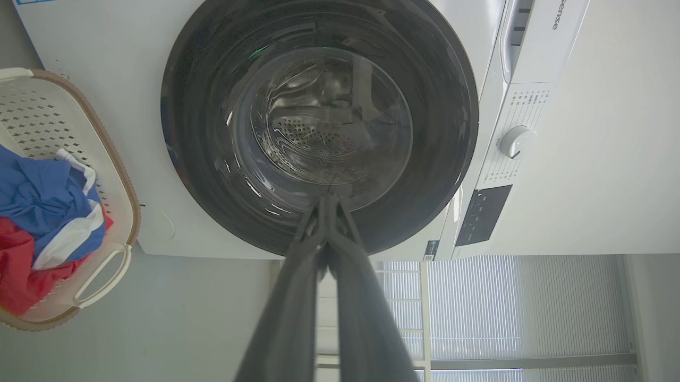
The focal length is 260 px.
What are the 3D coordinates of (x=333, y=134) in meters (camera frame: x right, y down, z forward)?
(-0.008, -0.093, 0.483)

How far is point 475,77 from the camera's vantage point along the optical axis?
0.387 metres

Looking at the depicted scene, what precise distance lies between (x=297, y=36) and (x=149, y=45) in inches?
8.79

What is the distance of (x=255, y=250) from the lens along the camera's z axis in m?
0.604

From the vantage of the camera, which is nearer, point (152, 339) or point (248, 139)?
point (248, 139)

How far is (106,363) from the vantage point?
54.6 cm

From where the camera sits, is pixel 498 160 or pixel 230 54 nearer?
pixel 230 54

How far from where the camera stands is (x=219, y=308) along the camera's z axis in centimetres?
106.6

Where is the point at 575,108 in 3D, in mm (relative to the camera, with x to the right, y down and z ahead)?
(418, -135, 440)

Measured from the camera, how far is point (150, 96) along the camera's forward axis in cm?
41.5

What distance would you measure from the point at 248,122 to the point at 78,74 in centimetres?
27.5

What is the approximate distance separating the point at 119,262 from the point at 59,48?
352 millimetres

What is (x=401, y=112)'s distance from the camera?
422 millimetres

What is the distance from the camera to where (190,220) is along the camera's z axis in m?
0.562

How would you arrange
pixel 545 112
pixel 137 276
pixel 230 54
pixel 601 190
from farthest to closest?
pixel 137 276 → pixel 601 190 → pixel 545 112 → pixel 230 54

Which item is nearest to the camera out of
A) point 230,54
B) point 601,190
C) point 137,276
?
point 230,54

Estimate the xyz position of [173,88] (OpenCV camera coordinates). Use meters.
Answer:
(-0.241, -0.142, 0.378)

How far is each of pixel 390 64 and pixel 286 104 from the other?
0.190 metres

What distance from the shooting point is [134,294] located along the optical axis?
634 millimetres

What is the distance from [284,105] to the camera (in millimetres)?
461

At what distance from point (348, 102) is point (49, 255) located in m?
0.471

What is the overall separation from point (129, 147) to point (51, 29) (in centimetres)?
20.4

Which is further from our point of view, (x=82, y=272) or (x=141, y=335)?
(x=141, y=335)
